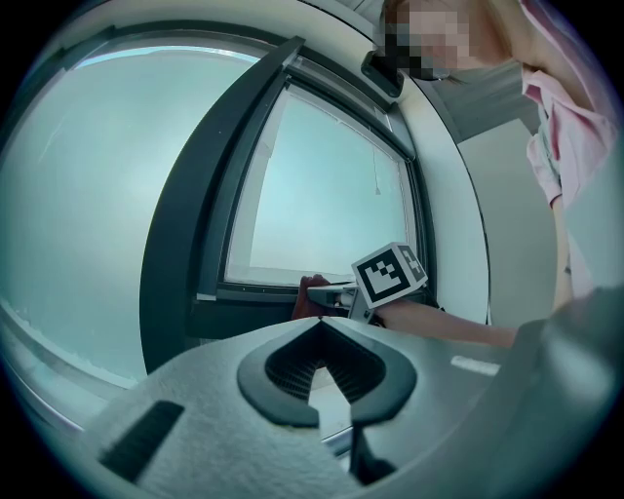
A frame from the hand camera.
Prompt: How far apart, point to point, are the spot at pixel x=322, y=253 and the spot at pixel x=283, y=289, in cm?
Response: 17 centimetres

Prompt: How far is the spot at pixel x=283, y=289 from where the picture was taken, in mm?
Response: 296 millimetres

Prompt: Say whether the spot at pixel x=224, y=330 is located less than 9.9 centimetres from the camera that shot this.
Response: no

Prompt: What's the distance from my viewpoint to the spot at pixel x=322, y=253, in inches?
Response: 17 inches

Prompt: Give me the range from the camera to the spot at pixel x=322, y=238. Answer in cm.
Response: 43 centimetres

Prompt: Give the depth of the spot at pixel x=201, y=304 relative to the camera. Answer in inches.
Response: 8 inches

